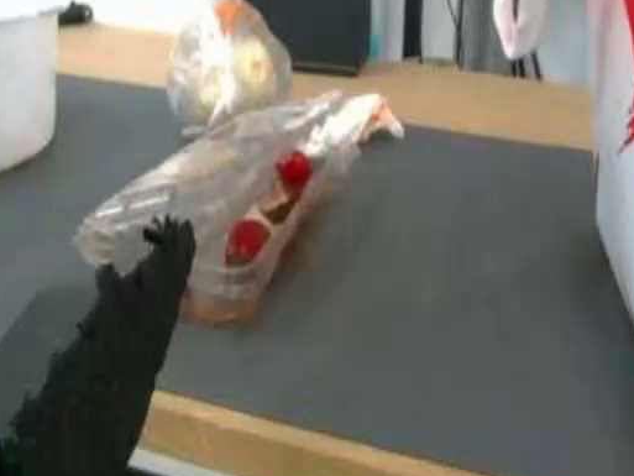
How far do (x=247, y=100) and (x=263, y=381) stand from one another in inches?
11.00

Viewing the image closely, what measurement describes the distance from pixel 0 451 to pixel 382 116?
522mm

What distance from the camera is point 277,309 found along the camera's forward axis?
0.358 metres

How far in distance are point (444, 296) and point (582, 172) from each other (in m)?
0.247

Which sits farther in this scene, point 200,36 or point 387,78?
point 387,78

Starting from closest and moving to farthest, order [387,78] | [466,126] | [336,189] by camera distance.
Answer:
[336,189], [466,126], [387,78]

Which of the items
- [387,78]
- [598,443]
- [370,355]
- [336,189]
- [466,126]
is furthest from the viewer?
[387,78]

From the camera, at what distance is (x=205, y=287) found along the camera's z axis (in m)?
0.320

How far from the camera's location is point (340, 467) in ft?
0.886

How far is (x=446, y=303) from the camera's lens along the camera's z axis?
362mm

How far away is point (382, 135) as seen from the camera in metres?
0.591

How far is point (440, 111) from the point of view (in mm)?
669

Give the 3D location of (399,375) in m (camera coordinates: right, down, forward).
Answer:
(0.043, 0.053, 0.310)

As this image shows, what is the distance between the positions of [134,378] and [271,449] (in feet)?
0.604

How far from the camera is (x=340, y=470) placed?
270 mm

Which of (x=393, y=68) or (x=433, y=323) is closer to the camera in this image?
(x=433, y=323)

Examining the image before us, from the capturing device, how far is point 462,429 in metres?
0.278

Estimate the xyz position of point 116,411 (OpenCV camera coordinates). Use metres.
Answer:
(-0.031, 0.020, 0.099)

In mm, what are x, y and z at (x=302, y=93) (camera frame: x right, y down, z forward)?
(-15, -129, 726)

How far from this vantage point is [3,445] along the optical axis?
76 mm

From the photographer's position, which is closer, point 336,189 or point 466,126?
point 336,189

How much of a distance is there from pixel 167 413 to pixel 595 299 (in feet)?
0.841

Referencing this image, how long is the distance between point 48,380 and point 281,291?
0.289 metres
